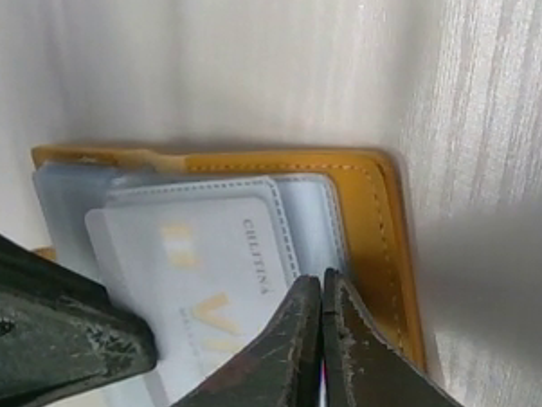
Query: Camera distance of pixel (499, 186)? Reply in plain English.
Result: Maybe 11.5 cm.
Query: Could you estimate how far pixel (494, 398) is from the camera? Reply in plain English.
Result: Looks like 13.0 cm.
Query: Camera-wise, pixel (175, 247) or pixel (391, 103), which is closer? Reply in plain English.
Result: That would be pixel (391, 103).
